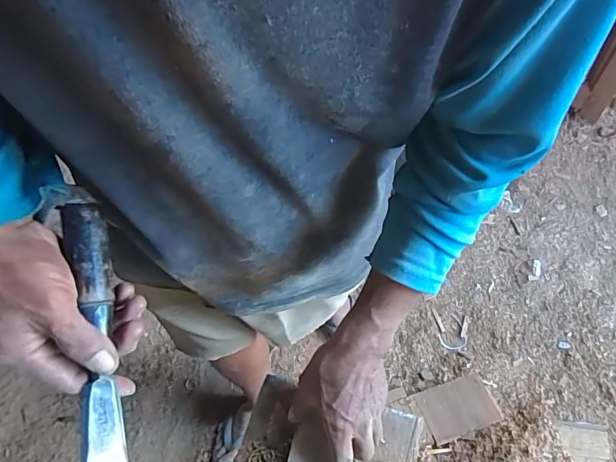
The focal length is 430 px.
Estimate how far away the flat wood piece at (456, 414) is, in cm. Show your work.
Edges: (425, 425), (489, 391)
True size ≈ 18.7 cm
Apparent size = √((489 - 425)² + (425 - 391)²) = 72 px
Depth = focal length · true size / apparent size = 430 · 18.7 / 72 = 111.7 cm
